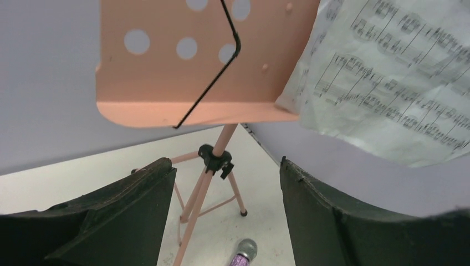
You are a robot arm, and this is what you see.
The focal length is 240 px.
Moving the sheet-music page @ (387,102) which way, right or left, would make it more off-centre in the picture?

Right.

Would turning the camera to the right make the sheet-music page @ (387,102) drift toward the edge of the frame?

No.

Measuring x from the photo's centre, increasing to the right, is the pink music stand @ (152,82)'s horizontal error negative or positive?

Negative.

